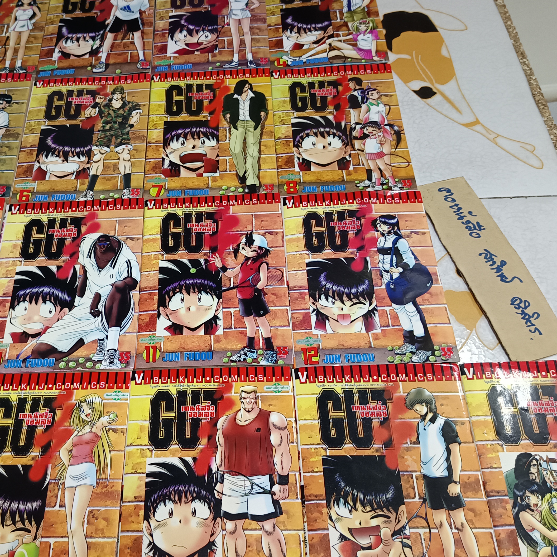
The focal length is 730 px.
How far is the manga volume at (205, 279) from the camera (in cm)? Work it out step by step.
Endpoints: (212, 196), (212, 367)
True size: about 14.8 cm
Size in pixels = 367 - 196 = 171 px
Depth = focal length * true size / size in pixels = 730 * 14.8 / 171 = 63.2 cm
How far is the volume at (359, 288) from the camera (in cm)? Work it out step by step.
Endpoints: (288, 292), (444, 292)
True size: about 13.3 cm
Size in pixels = 444 - 288 = 156 px
Depth = focal length * true size / size in pixels = 730 * 13.3 / 156 = 62.2 cm
